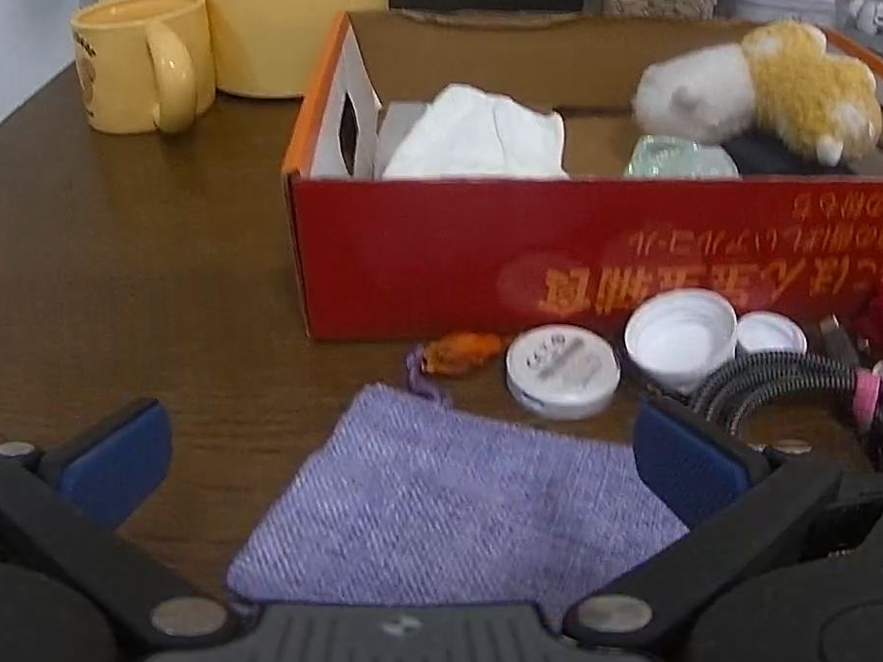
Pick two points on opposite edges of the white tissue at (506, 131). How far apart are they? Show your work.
Real span: about 6.8 cm
Edge pixels: (409, 131), (563, 131)
Span in the image = 563 - 409 = 154 px
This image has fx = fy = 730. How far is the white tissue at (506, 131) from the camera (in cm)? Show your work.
Distance = focal length * real span / span in the image = 730 * 6.8 / 154 = 32.2 cm
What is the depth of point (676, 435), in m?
0.12
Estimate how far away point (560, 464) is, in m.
0.21
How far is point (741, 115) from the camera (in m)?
0.35
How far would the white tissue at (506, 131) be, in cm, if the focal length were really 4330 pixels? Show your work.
Distance = focal length * real span / span in the image = 4330 * 6.8 / 154 = 191.2 cm
